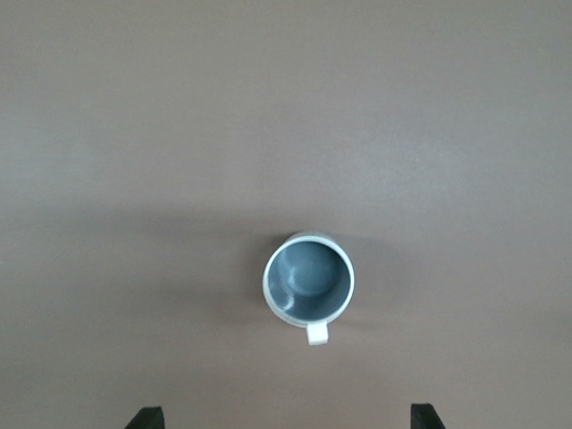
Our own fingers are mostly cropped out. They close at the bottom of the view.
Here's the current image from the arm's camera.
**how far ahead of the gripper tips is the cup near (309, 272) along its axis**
12.3 inches

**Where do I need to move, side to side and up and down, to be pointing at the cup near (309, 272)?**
Right by 0.3 inches, up by 0.4 inches

